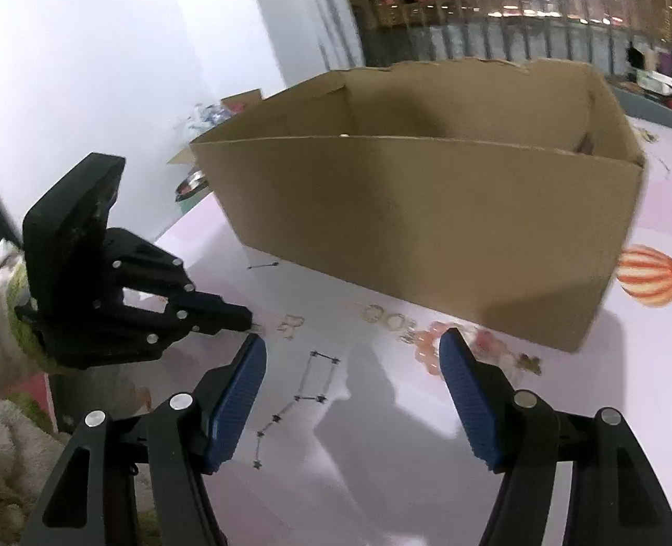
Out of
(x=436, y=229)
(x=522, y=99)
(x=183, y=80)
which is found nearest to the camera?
(x=436, y=229)

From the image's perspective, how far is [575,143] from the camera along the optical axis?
21.8cm

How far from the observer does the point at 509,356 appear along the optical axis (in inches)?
5.98

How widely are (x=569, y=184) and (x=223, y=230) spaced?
33.9 centimetres

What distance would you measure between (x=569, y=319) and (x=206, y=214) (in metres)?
0.410

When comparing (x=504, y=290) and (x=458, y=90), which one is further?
(x=458, y=90)

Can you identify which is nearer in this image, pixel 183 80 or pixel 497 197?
pixel 497 197

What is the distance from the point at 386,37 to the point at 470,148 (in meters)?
2.641

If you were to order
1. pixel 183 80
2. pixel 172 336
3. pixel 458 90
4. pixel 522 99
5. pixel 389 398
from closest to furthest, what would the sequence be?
pixel 389 398 < pixel 172 336 < pixel 522 99 < pixel 458 90 < pixel 183 80

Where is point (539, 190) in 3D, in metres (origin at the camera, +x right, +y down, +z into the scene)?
(0.070, -0.028, 0.091)

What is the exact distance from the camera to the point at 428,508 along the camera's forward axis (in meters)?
0.113

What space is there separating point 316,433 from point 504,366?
10.7 cm

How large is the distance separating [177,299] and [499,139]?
32.4 centimetres

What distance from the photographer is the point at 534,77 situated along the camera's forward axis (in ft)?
0.676

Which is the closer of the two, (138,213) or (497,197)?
(497,197)

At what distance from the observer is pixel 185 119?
1409mm

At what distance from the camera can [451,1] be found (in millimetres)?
1488

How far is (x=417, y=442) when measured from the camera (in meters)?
0.139

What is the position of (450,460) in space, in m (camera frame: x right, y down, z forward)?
(0.053, 0.090, 0.126)

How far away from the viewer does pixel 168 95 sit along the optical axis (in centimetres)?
128.8

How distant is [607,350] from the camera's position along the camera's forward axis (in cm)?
12.8

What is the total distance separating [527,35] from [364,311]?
229.2cm

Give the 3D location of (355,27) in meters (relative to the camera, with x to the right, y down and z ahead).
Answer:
(0.076, -1.120, 1.144)
